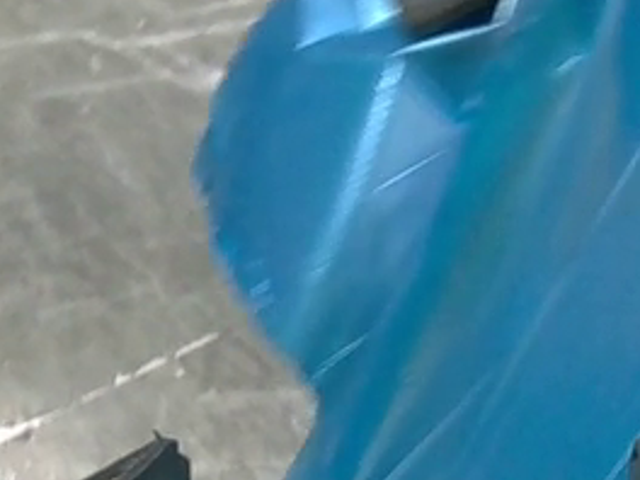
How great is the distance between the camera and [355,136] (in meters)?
0.127

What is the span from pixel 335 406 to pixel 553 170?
4.8 cm

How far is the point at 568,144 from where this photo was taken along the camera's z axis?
0.141 m

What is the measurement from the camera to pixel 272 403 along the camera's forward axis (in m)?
0.390

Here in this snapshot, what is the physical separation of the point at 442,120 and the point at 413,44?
0.033 feet

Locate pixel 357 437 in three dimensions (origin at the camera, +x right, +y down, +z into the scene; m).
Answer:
(0.006, 0.030, 0.144)

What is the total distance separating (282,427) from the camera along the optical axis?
0.385 meters

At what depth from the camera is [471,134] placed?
0.414 feet

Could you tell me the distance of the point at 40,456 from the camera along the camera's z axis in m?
0.389

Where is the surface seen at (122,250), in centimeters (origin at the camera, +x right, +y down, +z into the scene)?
(-8.3, 0.6, 42.3)

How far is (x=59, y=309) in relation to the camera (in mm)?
415

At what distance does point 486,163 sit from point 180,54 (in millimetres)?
351

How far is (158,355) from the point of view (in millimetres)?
403

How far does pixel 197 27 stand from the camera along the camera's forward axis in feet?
1.531

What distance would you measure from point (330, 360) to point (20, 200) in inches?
13.11

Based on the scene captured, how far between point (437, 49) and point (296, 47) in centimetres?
2.1

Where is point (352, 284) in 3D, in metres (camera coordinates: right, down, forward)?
(0.005, 0.006, 0.129)

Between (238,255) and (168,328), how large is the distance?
277mm
